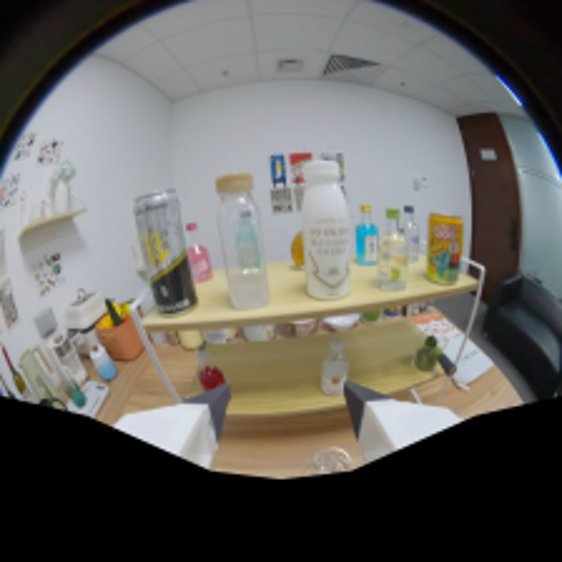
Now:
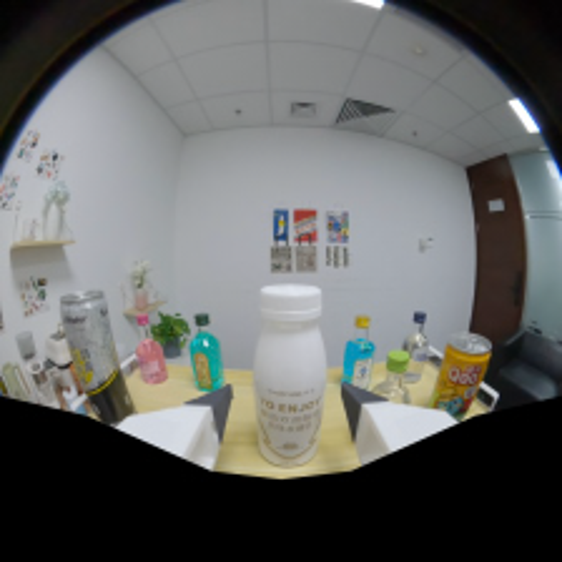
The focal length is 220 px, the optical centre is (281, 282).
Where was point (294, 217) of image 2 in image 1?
[291, 160]
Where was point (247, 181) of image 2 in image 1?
[240, 133]
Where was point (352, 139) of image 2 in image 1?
[341, 88]
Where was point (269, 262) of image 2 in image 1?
[270, 204]
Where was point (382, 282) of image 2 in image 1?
[381, 218]
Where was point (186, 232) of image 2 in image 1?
[186, 187]
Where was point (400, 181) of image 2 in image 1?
[391, 126]
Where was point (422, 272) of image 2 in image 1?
[419, 210]
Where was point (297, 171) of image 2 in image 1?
[289, 119]
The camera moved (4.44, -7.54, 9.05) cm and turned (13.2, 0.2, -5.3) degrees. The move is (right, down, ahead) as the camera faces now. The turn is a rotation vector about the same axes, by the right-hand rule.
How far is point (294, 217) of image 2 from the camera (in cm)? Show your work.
Match in image 1: (291, 160)
Lens distortion: too large to triangulate
Depth by eye ~ 191.1 cm
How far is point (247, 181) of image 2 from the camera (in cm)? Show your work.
Match in image 1: (240, 133)
Lens distortion: too large to triangulate
Depth by eye ~ 187.4 cm
